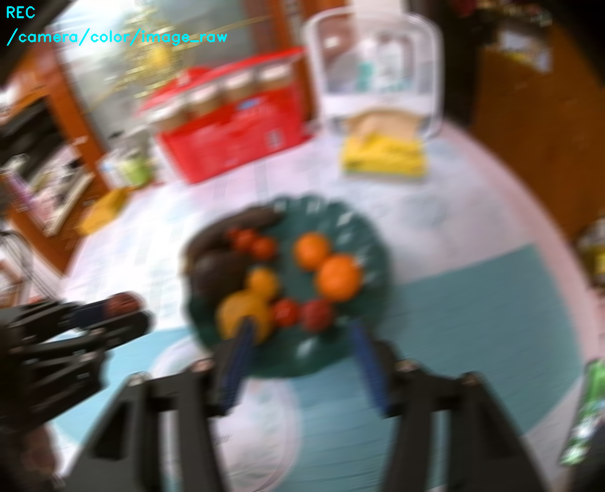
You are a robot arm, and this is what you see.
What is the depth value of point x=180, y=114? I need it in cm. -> 31.2 centimeters
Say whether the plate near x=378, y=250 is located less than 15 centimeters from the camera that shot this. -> No
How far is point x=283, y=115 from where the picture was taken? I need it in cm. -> 38.3 centimeters
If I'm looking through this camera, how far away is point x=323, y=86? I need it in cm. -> 33.0 centimeters
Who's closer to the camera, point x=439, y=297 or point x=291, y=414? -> Point x=291, y=414
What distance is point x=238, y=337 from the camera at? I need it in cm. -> 9.4 centimeters
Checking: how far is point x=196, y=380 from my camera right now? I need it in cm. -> 6.4 centimeters
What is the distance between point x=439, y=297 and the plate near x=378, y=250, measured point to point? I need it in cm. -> 8.9 centimeters
